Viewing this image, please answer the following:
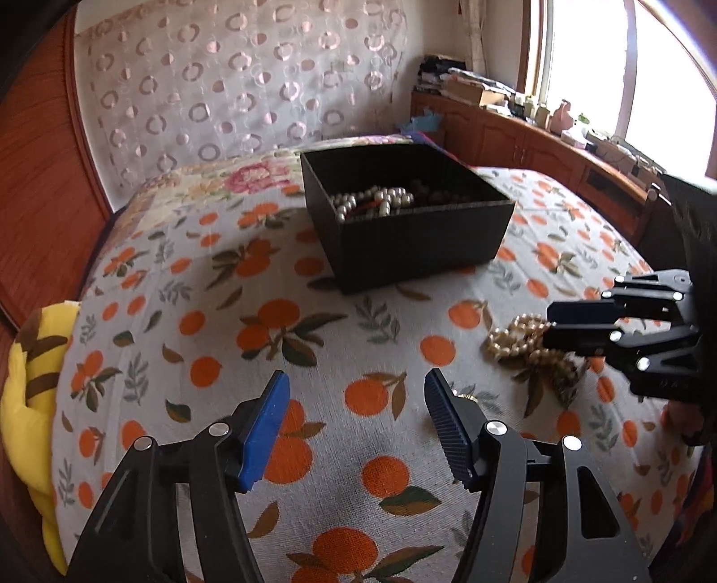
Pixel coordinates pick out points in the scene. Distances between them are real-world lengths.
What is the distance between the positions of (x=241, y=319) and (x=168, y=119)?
6.658 feet

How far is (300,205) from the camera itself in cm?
25.5

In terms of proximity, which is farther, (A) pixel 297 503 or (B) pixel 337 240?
(B) pixel 337 240

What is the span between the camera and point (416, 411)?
5.09 inches

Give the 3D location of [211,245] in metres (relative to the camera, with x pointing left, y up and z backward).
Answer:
(0.131, 0.053, -0.217)

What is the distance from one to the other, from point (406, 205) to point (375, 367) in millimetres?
130

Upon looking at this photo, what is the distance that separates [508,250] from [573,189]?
4.114 feet

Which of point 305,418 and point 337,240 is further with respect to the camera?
point 337,240

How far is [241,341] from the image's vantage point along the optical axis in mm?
155

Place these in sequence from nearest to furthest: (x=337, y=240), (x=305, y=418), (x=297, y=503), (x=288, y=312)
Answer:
(x=297, y=503)
(x=305, y=418)
(x=337, y=240)
(x=288, y=312)

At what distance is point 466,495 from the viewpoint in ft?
0.326

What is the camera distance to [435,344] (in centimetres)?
15.5

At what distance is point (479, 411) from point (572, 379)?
0.315 ft

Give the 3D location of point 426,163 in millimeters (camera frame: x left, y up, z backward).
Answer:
(-67, 139, -238)

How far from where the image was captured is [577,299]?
179 millimetres

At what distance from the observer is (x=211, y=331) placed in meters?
0.159

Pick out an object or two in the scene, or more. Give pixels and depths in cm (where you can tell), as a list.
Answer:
- pearl strand [376, 199]
- yellow plush toy [27, 381]
- wooden sideboard [559, 152]: 91.3 cm
- black open box [426, 242]: 16.2 cm

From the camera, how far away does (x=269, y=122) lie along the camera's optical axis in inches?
61.67
